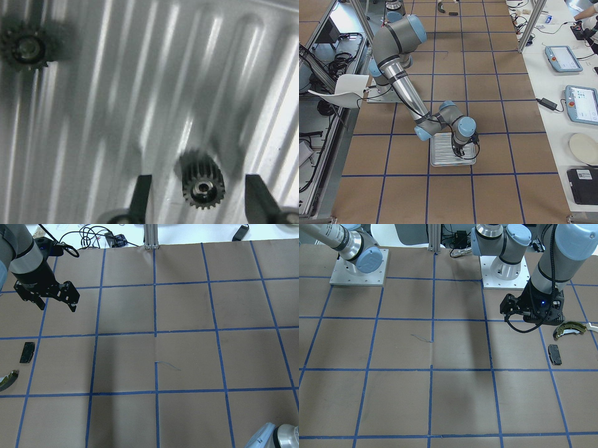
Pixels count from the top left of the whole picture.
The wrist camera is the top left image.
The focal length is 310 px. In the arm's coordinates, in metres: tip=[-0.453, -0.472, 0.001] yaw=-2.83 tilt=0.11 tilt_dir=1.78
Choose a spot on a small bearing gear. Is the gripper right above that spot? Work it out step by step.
Small bearing gear: at (200, 185)
Going straight down, the gripper lands at: (198, 192)
Offset right in the image ~ 0.002 m
Offset up in the image ~ 0.005 m
Image right, in the arm's axes = (cos(yaw), sin(yaw)) = (cos(-2.83), sin(-2.83)) = (-0.952, -0.307)
Image up, in the arm's axes = (-sin(yaw), cos(yaw)) = (0.307, -0.952)
Move = offset right * image right + offset up * image up = 0.002 * (-0.952, -0.307) + 0.005 * (0.307, -0.952) = (0.000, -0.005) m
New position = tip + move = (-0.453, -0.472) + (0.000, -0.005) = (-0.453, -0.477) m
Length of the move = sqrt(0.000**2 + (-0.005)**2) = 0.005 m
Lined up (within 0.02 m)? 0.005 < 0.02, so yes
